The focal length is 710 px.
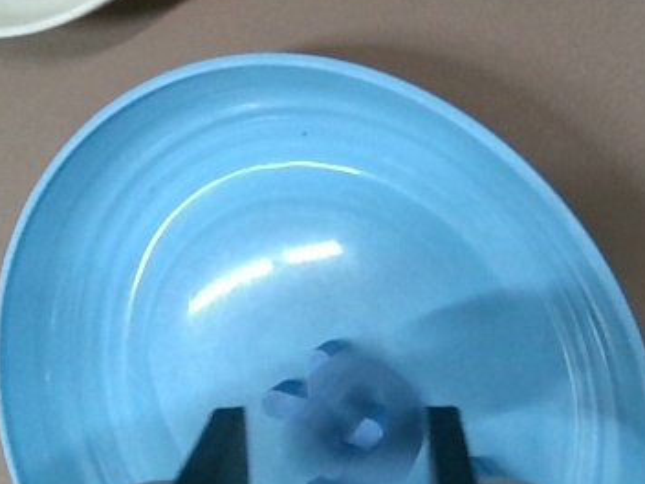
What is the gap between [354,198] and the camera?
200 millimetres

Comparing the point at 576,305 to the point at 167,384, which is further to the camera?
the point at 167,384

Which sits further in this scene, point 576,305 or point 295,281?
point 295,281

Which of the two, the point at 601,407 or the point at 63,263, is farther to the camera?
the point at 63,263

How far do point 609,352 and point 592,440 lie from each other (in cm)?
2.6

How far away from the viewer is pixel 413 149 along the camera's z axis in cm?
18.5

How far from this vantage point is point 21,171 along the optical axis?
10.17 inches

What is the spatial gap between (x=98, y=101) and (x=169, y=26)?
0.123 ft

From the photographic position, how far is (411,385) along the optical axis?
203 mm

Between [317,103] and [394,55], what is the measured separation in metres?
0.026

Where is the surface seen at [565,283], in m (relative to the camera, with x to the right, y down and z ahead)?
(0.061, 0.010, 0.175)

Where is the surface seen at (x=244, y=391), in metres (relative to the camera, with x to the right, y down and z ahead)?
(-0.024, 0.046, 0.227)

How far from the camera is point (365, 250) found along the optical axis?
201 millimetres

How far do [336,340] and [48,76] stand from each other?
0.438 feet

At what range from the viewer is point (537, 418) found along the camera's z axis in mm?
188

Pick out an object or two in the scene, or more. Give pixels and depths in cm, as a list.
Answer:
- blue plate (160, 272): 22.9 cm
- blurred blue letter (361, 409): 20.5 cm

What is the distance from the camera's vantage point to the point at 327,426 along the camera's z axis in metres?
0.208

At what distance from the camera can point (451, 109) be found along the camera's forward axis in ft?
0.558
